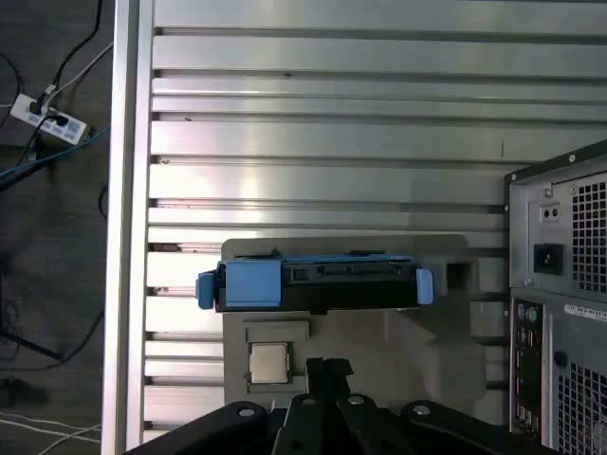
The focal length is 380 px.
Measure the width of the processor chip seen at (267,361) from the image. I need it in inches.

The breadth of the processor chip seen at (267,361) is about 1.3 in.

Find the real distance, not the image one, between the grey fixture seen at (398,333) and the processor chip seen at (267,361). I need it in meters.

Measured in 3D, the distance from the grey fixture seen at (398,333) to the processor chip seen at (267,361) is 0.116 m.

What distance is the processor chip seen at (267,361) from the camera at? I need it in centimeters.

In this image, the depth of the processor chip seen at (267,361) is roughly 31.9 cm.

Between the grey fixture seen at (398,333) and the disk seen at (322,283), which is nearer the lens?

Measured from the camera, the closer of the disk seen at (322,283) and the grey fixture seen at (398,333) is the disk.

